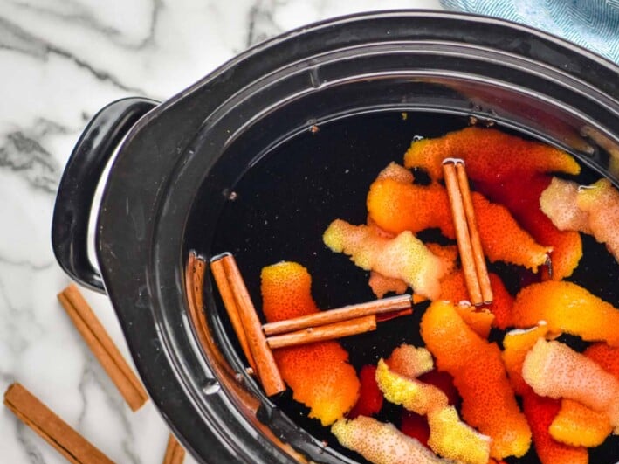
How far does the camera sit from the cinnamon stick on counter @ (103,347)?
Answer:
About 65.7 cm from the camera.
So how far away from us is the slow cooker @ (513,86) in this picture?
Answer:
The depth is 58.1 cm.
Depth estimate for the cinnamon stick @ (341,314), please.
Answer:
It's roughly 60.3 cm from the lens.
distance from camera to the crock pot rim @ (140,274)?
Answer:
Maybe 57.2 cm.
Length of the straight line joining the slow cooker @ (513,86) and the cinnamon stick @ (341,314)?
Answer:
Around 14.5 cm, point to point.
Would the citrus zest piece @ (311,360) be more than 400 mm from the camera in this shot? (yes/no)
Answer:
yes
